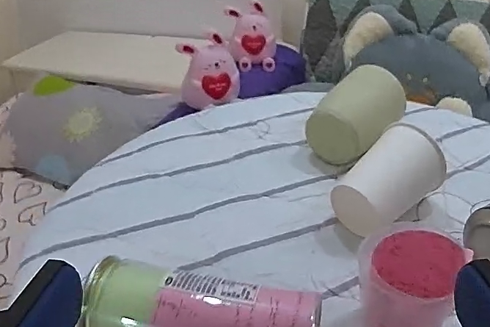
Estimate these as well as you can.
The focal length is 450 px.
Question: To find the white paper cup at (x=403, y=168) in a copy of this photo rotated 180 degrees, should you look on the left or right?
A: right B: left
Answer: B

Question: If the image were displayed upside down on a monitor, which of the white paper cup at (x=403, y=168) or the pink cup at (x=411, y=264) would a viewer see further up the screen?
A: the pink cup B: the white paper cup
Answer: A

